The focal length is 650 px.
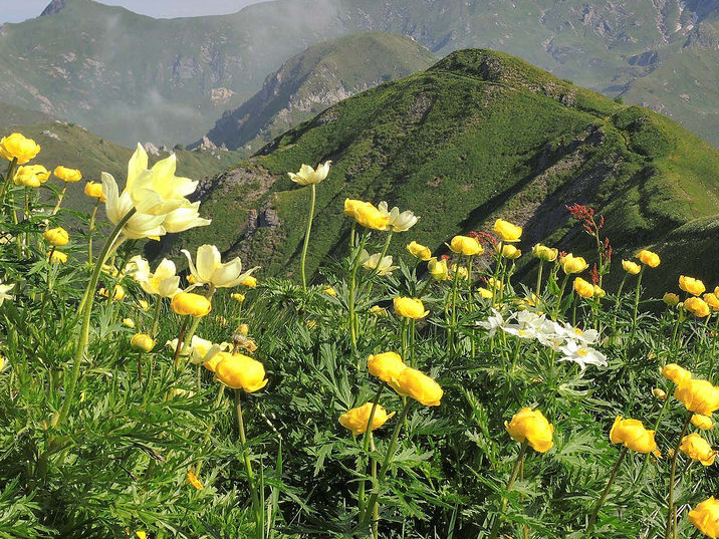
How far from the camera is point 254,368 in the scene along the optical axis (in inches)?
58.4

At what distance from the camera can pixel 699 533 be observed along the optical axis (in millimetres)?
2451

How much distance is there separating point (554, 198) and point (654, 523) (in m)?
76.6

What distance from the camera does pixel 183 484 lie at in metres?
1.99

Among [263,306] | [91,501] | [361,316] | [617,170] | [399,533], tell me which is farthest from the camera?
[617,170]

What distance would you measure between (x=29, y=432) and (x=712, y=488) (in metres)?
2.87

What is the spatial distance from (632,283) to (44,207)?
49007 mm

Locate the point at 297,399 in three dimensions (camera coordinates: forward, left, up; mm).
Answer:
(2542, 247, -522)

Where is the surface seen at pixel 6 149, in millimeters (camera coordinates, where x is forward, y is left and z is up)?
(2490, 1383, 471)

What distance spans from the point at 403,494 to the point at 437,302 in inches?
59.9

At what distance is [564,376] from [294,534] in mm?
1296

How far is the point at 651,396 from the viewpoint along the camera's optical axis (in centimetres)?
357

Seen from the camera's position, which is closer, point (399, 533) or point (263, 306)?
point (399, 533)

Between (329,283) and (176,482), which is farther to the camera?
(329,283)

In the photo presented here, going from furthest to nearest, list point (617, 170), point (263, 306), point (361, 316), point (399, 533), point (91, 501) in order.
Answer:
point (617, 170), point (263, 306), point (361, 316), point (399, 533), point (91, 501)

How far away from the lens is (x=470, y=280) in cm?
360

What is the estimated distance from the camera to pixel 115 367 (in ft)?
6.67

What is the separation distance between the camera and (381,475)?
1740 millimetres

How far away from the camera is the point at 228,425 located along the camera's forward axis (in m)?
2.56

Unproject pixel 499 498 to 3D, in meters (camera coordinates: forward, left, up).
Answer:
(1.80, -0.39, -0.64)

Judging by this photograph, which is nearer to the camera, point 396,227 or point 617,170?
point 396,227

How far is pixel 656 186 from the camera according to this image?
60372 mm

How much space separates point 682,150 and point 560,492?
75838 mm
